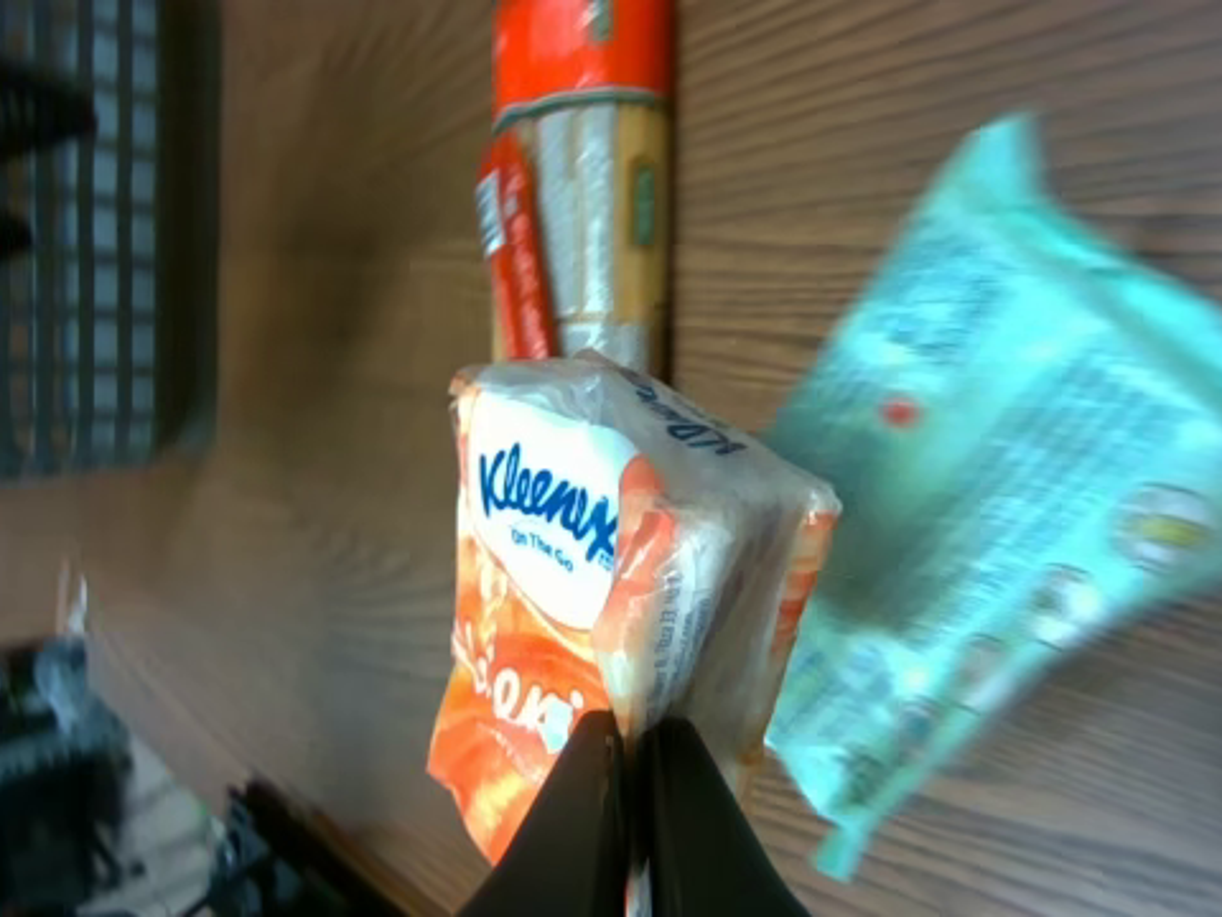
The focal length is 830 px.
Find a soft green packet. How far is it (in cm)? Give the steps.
Position in the image: (1057, 434)
Edge pixels: (866, 294), (1113, 625)
Apparent size = sqrt((1113 - 866)^2 + (625 - 294)^2) = 413 px
Real size ≈ 6.7 cm
Distance from the camera = focal length * real size / apparent size = 830 * 6.7 / 413 = 13.5 cm
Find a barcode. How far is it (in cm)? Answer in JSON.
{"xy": [487, 187], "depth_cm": 32.6}
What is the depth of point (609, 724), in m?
0.088
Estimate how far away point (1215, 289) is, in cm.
20.1
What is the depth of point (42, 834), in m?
3.244
